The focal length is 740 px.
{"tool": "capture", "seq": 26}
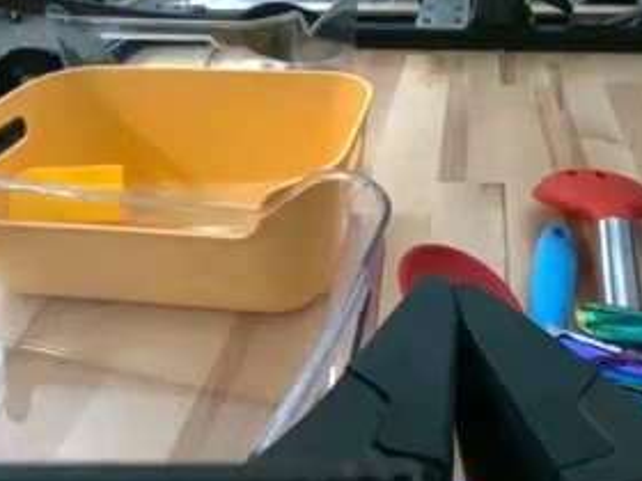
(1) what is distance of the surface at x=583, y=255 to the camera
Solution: 386 millimeters.
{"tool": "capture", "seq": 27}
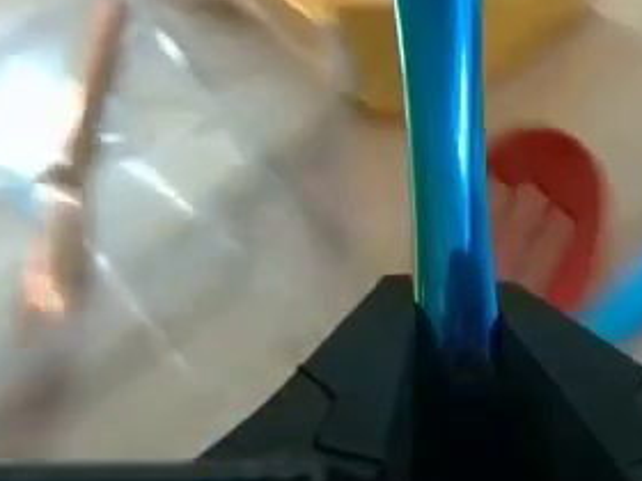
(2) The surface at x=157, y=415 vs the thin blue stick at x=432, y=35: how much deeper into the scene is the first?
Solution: 202 millimeters.
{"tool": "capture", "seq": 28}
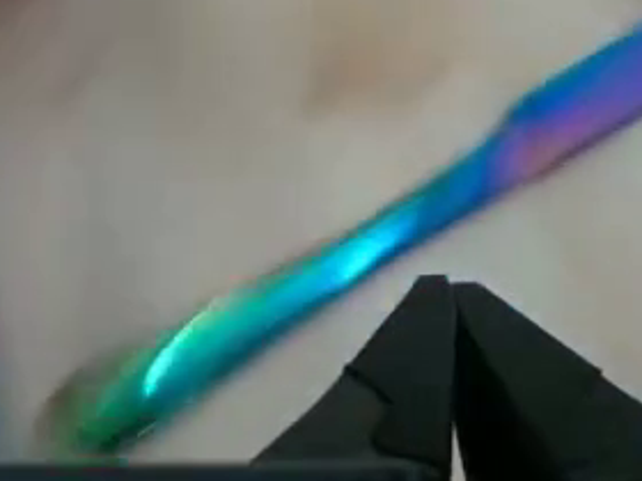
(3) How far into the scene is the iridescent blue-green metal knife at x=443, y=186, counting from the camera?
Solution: 184 millimeters.
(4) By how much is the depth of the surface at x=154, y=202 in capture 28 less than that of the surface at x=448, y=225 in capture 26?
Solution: 238 millimeters.
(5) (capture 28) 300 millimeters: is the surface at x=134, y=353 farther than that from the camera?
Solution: No.
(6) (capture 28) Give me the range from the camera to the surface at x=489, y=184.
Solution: 183 millimeters.
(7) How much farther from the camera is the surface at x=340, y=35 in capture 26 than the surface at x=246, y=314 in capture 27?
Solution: 357 millimeters.
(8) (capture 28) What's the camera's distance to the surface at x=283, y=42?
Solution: 199 millimeters.
